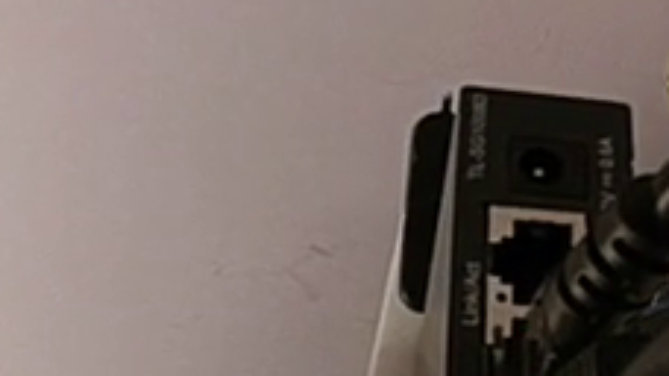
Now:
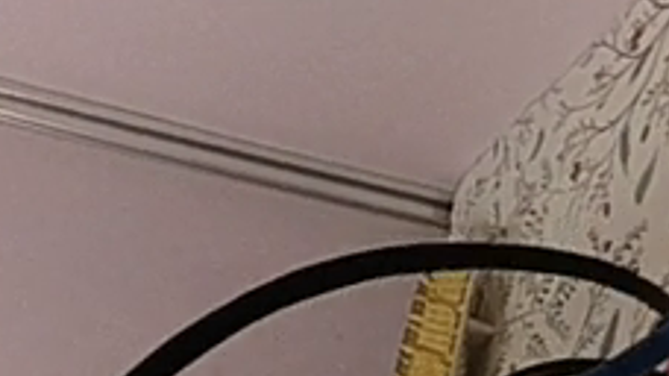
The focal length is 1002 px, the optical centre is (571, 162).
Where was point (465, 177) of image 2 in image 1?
out of view
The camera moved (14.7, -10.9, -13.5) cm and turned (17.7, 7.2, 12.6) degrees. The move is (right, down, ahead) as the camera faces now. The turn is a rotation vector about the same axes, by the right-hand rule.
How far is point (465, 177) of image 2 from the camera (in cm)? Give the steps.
In image 1: out of view, so can't triangulate
Estimated depth ≈ 88.6 cm
